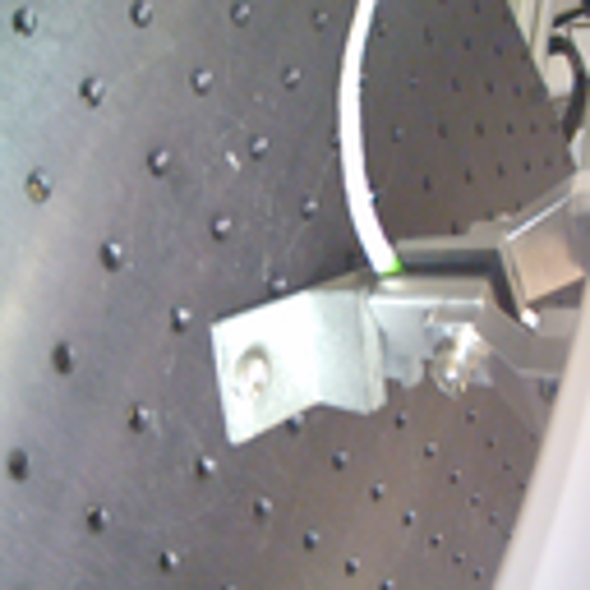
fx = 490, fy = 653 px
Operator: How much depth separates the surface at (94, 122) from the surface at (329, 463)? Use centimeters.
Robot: Close to 4.9 centimetres.
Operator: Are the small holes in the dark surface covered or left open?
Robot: Most of the small holes in the dark surface are open.
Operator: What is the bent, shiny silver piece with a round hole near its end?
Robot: It is a metal bracket.
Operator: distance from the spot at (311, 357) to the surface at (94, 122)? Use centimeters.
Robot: Approximately 8.8 centimetres.
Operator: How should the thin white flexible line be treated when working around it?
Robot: Gently, without pulling or pinching it.
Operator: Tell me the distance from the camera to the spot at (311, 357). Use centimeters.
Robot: 16.3 centimetres or so.
